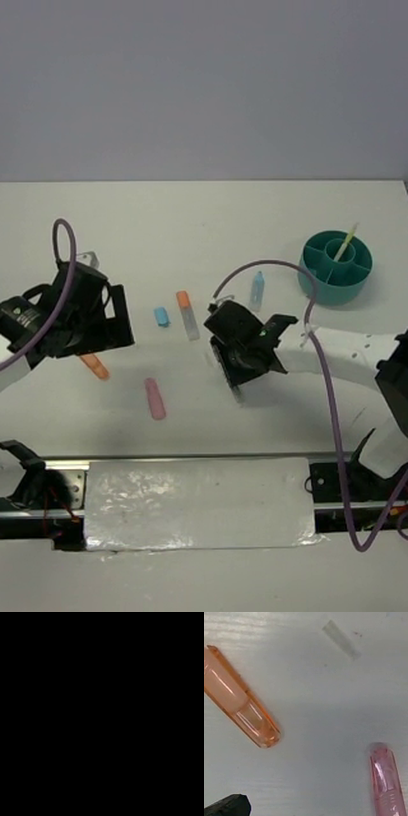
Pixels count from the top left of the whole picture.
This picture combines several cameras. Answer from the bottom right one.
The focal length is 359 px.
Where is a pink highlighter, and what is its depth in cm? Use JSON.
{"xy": [389, 790], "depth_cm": 31.0}
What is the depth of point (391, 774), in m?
0.308
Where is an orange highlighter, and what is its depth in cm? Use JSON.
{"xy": [225, 684], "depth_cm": 25.4}
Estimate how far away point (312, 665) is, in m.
0.274
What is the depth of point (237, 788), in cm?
29.2
